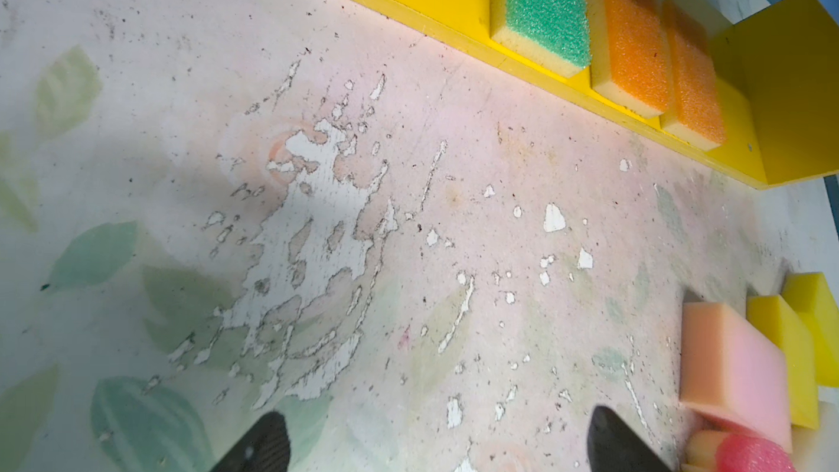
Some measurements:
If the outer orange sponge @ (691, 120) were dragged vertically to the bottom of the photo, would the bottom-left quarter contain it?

no

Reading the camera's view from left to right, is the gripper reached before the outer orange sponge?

yes

